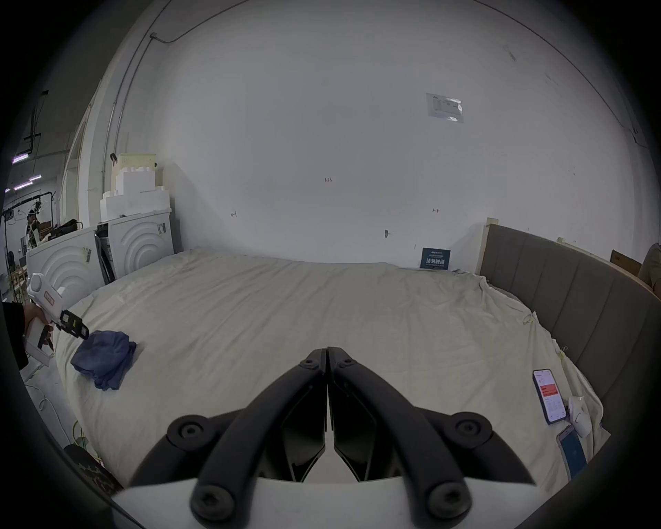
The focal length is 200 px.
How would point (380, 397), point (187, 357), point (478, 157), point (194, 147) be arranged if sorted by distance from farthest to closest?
point (194, 147)
point (478, 157)
point (187, 357)
point (380, 397)

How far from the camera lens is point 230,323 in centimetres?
49.5

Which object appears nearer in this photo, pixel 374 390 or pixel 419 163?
pixel 374 390

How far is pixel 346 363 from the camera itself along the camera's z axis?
0.280ft

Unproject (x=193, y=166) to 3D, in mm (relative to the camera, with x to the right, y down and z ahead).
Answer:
(-1040, -745, 1124)

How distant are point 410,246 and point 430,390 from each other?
0.856 m

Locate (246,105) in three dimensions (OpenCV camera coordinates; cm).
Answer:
(-55.4, -104.7, 92.3)

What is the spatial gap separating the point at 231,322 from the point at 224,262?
61.8 centimetres

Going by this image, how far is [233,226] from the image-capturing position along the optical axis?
1.205 meters

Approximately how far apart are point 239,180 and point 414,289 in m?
1.187

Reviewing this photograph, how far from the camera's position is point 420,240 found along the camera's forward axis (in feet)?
3.358

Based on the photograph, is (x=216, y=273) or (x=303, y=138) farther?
(x=303, y=138)

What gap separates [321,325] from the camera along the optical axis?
1.728 ft

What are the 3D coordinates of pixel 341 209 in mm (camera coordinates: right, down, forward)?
(61, -309, 1054)

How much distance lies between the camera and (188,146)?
107.7 centimetres

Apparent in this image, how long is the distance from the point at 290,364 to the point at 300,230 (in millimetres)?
859

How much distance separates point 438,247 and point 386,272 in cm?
38.1

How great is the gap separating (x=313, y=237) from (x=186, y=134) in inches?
54.00

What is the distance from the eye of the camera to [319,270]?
94.8 cm

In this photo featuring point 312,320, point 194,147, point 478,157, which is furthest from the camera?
point 194,147

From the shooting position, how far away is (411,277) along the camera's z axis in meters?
0.876

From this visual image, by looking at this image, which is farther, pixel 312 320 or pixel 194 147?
pixel 194 147

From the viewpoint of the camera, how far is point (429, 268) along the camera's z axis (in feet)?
3.466
